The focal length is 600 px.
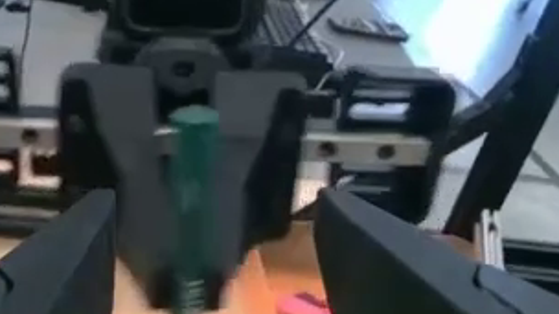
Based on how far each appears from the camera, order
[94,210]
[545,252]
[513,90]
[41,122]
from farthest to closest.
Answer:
1. [545,252]
2. [513,90]
3. [41,122]
4. [94,210]

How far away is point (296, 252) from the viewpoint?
0.673m

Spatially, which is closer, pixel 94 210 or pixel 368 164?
pixel 94 210

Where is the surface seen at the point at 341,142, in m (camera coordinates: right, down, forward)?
(0.020, -0.005, 0.217)

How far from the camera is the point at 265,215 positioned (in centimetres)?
19.2

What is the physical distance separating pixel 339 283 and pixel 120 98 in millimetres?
105

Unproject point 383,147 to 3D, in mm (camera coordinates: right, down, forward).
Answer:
(35, -4, 220)

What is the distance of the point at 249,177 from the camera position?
17.8cm

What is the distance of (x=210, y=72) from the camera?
8.12 inches

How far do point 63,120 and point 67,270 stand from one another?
0.122 m

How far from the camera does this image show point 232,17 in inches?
8.66

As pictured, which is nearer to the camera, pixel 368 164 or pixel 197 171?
pixel 197 171

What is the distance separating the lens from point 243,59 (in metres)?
0.231

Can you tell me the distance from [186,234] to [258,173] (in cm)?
4.2

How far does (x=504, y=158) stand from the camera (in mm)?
660

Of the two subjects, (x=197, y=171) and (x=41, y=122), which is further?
(x=41, y=122)

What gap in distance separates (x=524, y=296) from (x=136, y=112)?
0.420 ft

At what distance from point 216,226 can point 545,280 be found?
0.702 m

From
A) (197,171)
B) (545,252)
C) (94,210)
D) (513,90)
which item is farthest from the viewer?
(545,252)

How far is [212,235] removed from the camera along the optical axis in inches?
6.04

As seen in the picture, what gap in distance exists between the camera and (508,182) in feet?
2.215

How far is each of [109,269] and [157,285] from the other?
58mm

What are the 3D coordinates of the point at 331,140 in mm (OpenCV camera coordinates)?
(17, -6, 217)
